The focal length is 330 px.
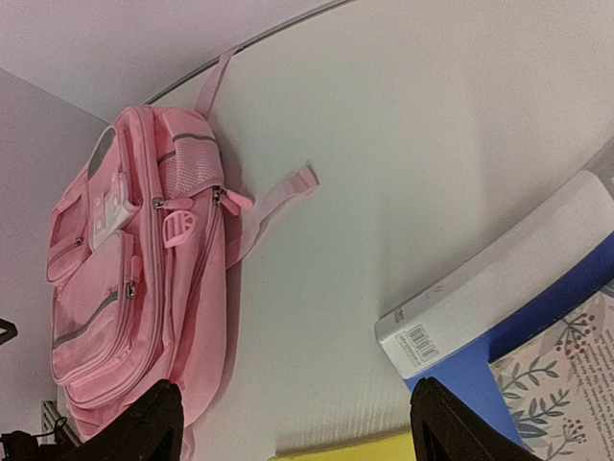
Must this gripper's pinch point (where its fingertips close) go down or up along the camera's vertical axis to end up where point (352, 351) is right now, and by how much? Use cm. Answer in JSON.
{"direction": "down", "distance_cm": 4.0}

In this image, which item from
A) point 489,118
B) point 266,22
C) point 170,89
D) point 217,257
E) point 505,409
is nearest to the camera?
point 505,409

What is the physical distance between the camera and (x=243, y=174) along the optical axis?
0.369 metres

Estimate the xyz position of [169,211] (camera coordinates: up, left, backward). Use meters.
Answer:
(0.020, 0.136, -0.325)

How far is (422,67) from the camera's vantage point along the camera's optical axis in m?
0.272

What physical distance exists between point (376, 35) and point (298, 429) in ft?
1.308

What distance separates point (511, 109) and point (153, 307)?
1.133ft

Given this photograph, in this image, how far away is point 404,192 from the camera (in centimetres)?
25.2

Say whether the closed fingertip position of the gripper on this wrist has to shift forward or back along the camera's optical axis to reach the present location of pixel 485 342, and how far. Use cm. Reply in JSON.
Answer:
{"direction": "forward", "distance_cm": 8.7}

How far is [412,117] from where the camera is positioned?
0.265m

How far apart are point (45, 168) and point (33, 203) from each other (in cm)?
9.3

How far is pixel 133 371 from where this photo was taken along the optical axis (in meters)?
0.261

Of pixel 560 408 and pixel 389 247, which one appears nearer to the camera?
pixel 560 408

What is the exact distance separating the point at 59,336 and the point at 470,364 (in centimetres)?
47.4

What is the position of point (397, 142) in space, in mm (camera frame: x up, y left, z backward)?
(75, -83, -267)

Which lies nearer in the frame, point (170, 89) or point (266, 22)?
point (266, 22)

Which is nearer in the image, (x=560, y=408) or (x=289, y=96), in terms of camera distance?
(x=560, y=408)

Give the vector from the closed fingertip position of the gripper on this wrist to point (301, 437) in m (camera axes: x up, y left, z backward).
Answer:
(-0.120, 0.001, -0.145)

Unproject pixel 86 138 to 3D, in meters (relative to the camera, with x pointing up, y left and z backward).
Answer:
(0.247, 0.571, -0.736)

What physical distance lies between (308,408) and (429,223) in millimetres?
176

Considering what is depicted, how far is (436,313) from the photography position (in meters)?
0.200

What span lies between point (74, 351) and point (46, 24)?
58.3 cm

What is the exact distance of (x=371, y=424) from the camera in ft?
0.698

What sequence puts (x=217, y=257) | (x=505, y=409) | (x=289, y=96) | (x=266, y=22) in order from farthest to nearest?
(x=266, y=22)
(x=289, y=96)
(x=217, y=257)
(x=505, y=409)

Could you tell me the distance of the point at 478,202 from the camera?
215 mm

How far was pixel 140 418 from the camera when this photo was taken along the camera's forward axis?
0.068 meters

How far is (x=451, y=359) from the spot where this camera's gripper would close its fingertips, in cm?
14.2
